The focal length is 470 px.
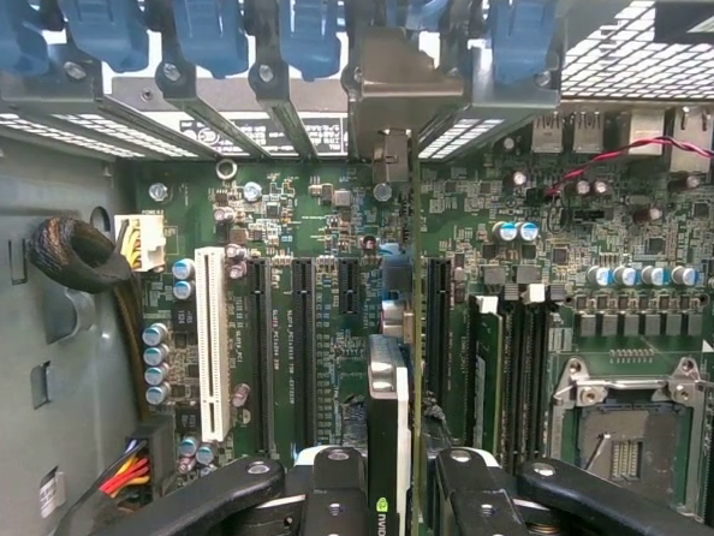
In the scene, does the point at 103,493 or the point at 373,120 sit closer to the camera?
the point at 373,120

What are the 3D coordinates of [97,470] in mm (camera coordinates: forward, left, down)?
(193, 106, 83)

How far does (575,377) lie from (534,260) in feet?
0.20

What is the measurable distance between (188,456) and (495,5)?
21.5cm

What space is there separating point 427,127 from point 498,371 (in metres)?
0.11

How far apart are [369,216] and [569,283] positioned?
9.9 cm

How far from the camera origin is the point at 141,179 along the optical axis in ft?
0.69

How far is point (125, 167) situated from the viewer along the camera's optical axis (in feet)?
0.68

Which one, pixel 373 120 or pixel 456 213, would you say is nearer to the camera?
pixel 373 120

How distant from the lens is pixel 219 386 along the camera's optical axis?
8.30 inches

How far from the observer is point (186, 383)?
221 mm

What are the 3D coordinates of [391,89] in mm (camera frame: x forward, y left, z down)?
(103, -7, -39)

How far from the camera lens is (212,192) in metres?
0.21

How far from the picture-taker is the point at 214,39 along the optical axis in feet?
0.29

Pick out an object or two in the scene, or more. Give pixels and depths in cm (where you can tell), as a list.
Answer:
- gpu (388, 388)
- processor socket (620, 424): 22.5 cm
- motherboard (333, 219): 21.6 cm

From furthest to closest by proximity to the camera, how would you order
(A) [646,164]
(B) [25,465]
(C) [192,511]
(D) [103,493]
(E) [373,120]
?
(A) [646,164] > (D) [103,493] > (B) [25,465] > (E) [373,120] > (C) [192,511]

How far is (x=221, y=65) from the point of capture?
0.10m

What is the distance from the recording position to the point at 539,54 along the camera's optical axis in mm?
93
